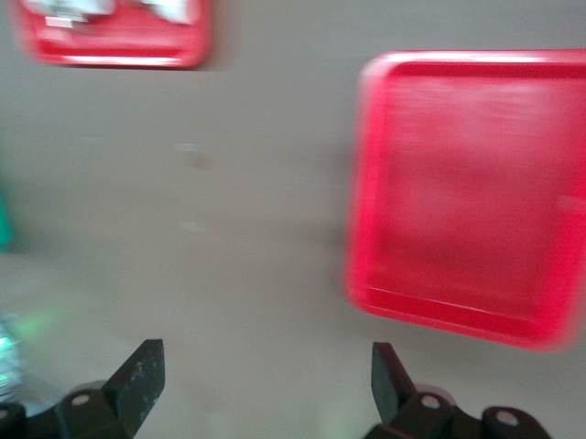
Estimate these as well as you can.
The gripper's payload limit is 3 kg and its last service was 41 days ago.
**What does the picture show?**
A robot gripper's two black fingers are above a grey surface with an empty red tray at right, part of another red tray holding items at top left, and a bit of something green at the left edge.

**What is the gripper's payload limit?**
3 kg

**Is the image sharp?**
No, the picture is blurry, with visible motion blur on the objects.

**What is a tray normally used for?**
Holding or carrying items

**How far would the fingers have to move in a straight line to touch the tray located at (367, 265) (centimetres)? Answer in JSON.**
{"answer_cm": 34.8}

